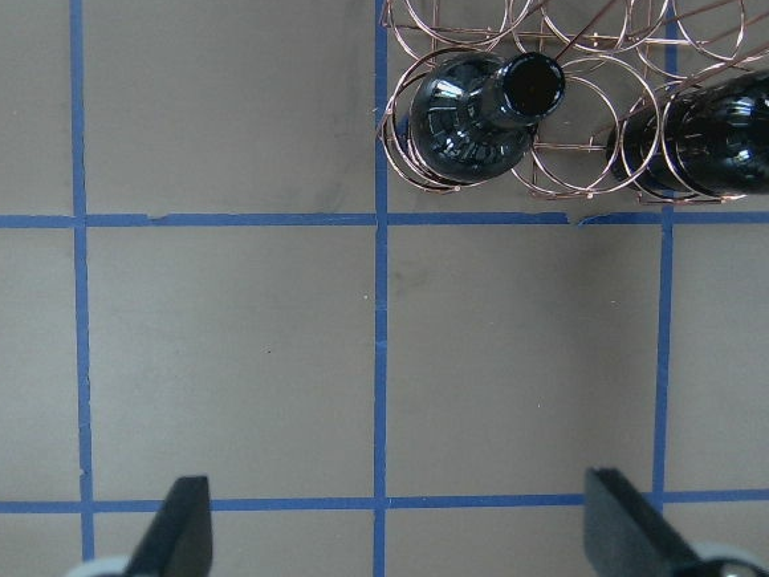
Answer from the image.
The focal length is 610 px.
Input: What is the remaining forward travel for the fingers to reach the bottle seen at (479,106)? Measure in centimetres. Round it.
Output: 14
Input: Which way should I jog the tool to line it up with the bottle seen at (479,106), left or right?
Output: right
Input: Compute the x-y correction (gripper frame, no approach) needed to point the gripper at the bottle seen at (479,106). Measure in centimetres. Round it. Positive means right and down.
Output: 5, -12
